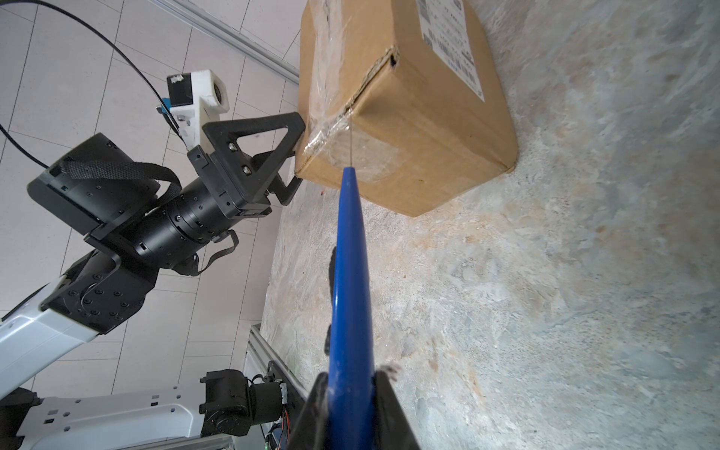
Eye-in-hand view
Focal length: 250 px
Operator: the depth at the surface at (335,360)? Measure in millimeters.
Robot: 76 mm
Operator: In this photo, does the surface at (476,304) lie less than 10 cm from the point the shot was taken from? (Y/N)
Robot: N
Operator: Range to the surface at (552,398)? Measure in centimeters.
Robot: 17.6 cm
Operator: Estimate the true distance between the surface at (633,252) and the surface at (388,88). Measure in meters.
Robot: 0.179 m
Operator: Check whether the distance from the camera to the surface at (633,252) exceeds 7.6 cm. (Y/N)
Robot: Y
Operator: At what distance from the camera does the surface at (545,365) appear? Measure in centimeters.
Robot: 18.3 cm
